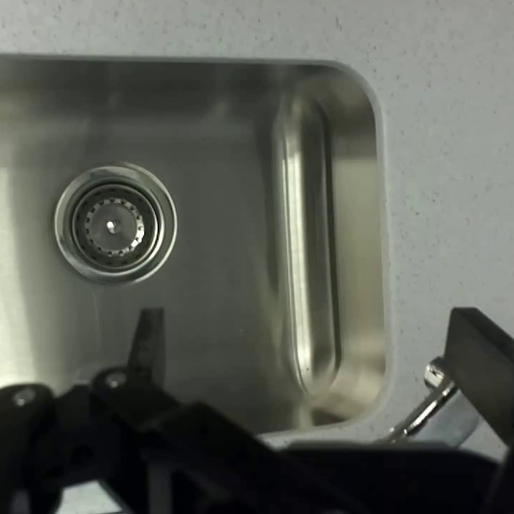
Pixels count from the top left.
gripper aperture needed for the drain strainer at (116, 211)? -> 11.5cm
